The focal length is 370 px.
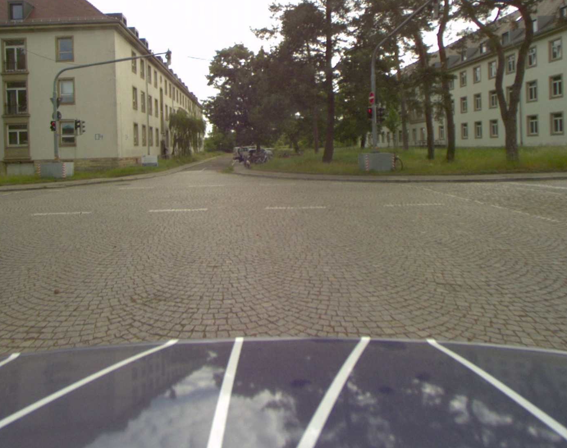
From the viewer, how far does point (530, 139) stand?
41283 mm

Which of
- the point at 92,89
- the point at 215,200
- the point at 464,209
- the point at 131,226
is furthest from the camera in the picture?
the point at 92,89

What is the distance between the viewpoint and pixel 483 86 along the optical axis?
155ft

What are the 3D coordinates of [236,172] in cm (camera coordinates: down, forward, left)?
(-341, 2439, 328)

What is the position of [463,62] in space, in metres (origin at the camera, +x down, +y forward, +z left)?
(-21.27, 49.36, -23.41)

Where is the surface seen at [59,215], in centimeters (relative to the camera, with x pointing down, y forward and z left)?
(-18, 949, 603)

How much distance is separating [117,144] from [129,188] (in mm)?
14940

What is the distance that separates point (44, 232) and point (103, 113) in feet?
79.3

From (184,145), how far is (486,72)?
3874cm

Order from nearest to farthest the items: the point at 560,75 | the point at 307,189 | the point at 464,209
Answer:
the point at 464,209 → the point at 307,189 → the point at 560,75

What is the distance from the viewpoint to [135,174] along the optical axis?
2590 centimetres

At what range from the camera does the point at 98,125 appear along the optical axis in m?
28.0

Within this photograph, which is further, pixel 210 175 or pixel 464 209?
pixel 210 175

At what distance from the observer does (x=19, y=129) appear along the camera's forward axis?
27492 mm

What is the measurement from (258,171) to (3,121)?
22.0m

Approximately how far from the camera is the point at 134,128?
106ft

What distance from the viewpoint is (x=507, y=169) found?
61.9 ft

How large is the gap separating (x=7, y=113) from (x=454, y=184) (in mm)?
32678

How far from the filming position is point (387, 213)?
945 centimetres

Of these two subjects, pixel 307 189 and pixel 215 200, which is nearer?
pixel 215 200

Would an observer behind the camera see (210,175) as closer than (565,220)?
No

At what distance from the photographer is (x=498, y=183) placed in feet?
54.0

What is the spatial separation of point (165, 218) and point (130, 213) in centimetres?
137
